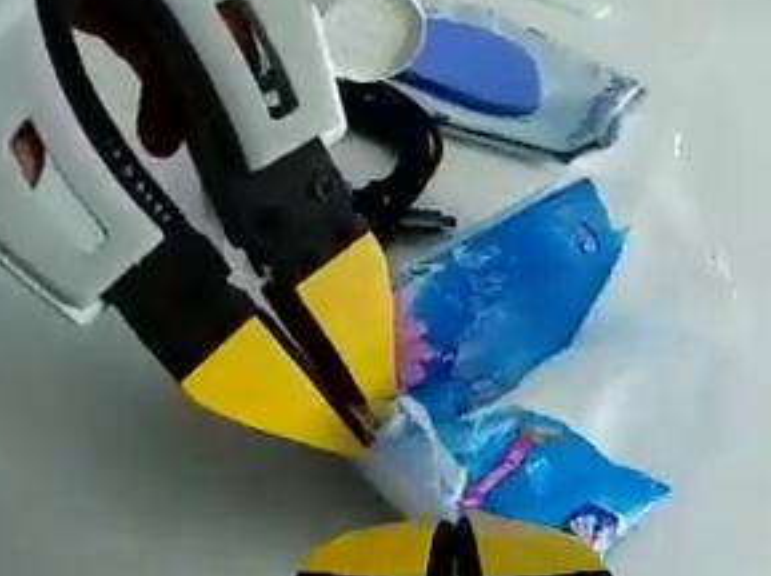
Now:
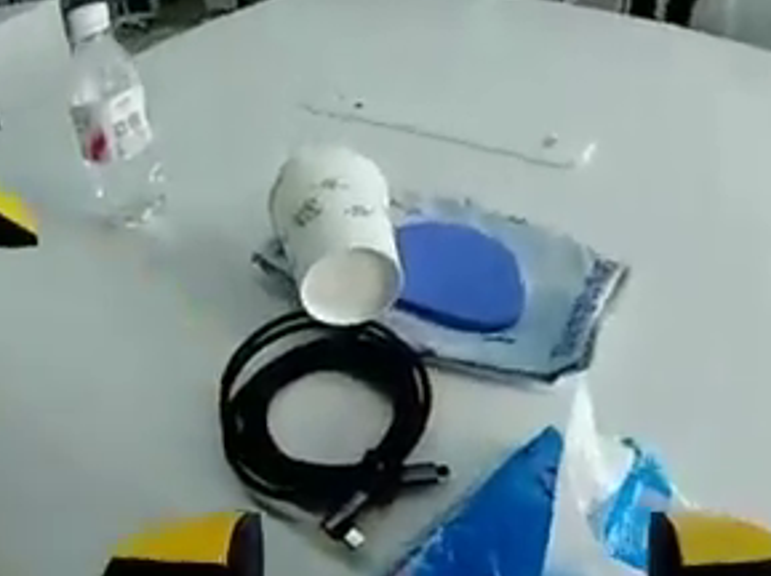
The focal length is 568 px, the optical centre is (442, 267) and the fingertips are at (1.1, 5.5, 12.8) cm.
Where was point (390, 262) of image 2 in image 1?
[417, 16]
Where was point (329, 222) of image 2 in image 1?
out of view
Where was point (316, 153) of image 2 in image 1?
out of view
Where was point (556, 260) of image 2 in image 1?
[574, 69]
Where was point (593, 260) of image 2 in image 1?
[611, 75]
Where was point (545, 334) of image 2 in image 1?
[562, 124]
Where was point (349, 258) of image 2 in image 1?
[377, 1]
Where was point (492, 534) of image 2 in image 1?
[517, 268]
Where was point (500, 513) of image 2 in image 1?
[525, 251]
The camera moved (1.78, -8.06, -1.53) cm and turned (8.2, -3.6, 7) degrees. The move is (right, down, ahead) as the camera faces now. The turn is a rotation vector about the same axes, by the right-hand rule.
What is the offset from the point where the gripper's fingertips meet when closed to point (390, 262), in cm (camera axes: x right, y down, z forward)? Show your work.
Match in image 1: (417, 16)
Lens distortion: too large to triangulate
Depth by eye ≈ 28.7 cm
Right of the camera = (x - centre x) × depth / focal length = (390 - 442) × 28.7 / 568 = -2.6 cm
Down from the camera = (y - centre y) × depth / focal length = (262 - 267) × 28.7 / 568 = -0.3 cm
Offset = (right, down, depth) - fingertips = (-2.6, -0.3, 28.7) - (1.1, 5.5, 12.8) = (-3.7, -5.8, 15.9) cm
If I closed now, would that point be between the fingertips? no
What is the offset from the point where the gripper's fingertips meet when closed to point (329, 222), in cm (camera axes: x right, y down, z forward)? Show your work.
Match in image 1: out of view, so can't triangulate
Depth by eye ≈ 28.6 cm
Right of the camera = (x - centre x) × depth / focal length = (329 - 442) × 28.6 / 568 = -5.7 cm
Down from the camera = (y - centre y) × depth / focal length = (222 - 267) × 28.6 / 568 = -2.3 cm
Offset = (right, down, depth) - fingertips = (-5.7, -2.3, 28.6) - (1.1, 5.5, 12.8) = (-6.8, -7.8, 15.8) cm
If I closed now, would that point be between the fingertips? no
